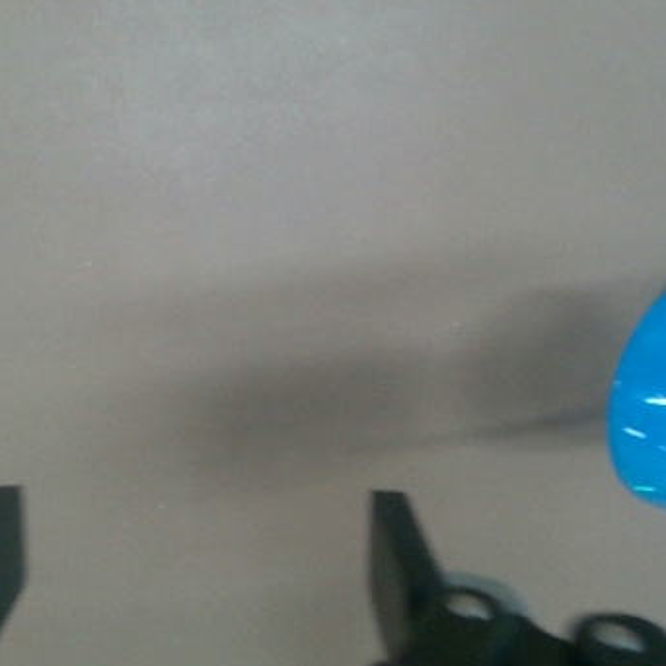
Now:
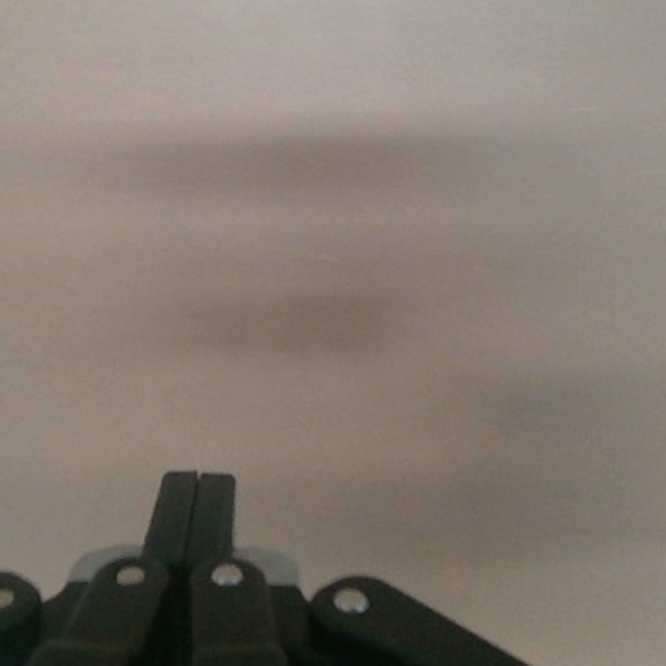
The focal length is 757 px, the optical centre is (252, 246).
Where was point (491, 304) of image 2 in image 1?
[212, 282]
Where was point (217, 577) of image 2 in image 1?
on the gripper
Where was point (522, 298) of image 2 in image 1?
[234, 274]
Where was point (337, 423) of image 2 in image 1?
[117, 391]
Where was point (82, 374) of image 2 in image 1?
out of view
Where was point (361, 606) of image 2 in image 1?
on the gripper
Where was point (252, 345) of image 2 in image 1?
[44, 337]
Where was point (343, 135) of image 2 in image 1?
[85, 171]
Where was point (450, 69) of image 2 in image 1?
[151, 115]
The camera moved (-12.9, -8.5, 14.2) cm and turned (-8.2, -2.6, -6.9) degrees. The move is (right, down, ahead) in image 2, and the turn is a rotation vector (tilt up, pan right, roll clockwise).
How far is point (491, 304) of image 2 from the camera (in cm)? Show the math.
Match in image 1: (212, 282)
Lens distortion: small
Without the rotation = (212, 282) rotated by (8.2, 2.6, 6.9) degrees = (249, 171)
Parallax in x = 249 - 491 = -242 px
Pixels from centre = 249 - 252 = -3 px
Depth = (focal length * move right - pixels from centre * move ahead) / parallax = (757 * (-12.9) - (-3) * 14.2) / (-242) = (-9765.3 - (-42.6)) / (-242) = -9722.7 / (-242) = 40.2 cm
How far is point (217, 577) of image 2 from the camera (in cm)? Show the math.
Match in image 1: it moves with the camera, so can't triangulate
Depth ≈ 11.6 cm
